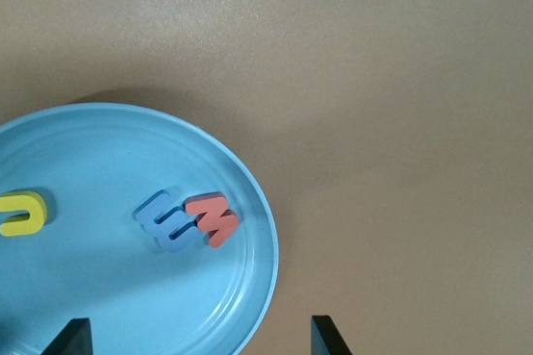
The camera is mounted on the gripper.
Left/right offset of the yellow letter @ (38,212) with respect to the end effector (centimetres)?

left by 9.2 centimetres

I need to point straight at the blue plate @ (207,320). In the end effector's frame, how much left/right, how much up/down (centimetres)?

left by 0.2 centimetres, then down by 4.2 centimetres

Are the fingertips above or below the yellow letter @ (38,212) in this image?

below

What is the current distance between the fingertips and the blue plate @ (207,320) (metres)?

0.095 metres

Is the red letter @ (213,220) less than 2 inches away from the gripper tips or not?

no

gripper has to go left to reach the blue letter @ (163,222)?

yes

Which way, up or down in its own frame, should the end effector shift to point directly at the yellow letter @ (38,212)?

up

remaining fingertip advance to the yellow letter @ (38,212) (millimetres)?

44 millimetres

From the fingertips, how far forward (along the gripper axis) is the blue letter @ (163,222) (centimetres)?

6.2 centimetres

